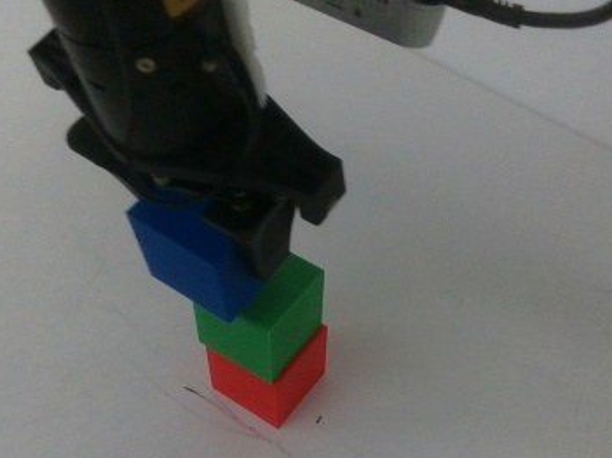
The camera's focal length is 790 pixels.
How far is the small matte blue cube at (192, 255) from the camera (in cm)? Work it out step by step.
Real span ≈ 6.4 cm
Endpoints: (156, 204), (235, 315)
Span in pixels = √((235 − 156)² + (315 − 204)²) = 136 px
Depth = focal length × real span / span in pixels = 790 × 6.4 / 136 = 37.2 cm
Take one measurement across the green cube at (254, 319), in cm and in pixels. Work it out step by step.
Real span ≈ 7.2 cm
Endpoints: (224, 356), (304, 259)
Span in pixels = √((304 − 224)² + (356 − 259)²) = 126 px
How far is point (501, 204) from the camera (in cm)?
59.4
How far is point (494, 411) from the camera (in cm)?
49.5
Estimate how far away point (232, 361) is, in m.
0.444
